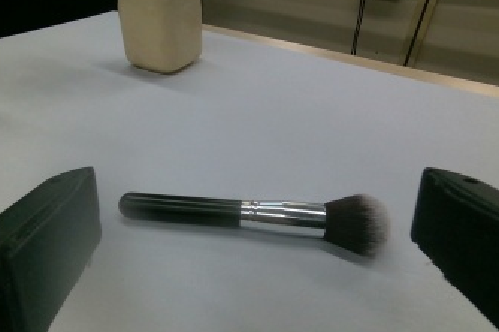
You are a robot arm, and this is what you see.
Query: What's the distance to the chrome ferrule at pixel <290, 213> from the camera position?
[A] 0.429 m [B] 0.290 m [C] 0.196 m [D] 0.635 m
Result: [C]
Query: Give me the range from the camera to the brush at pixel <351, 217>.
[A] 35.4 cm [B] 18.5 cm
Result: [B]
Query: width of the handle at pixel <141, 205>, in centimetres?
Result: 1.6 cm.
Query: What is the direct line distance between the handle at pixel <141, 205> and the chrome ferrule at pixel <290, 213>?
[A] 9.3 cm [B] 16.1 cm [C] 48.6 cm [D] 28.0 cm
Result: [A]
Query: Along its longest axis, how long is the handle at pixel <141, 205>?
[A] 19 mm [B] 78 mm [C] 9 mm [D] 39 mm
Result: [B]
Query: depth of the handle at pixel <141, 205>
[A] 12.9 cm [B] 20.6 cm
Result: [B]
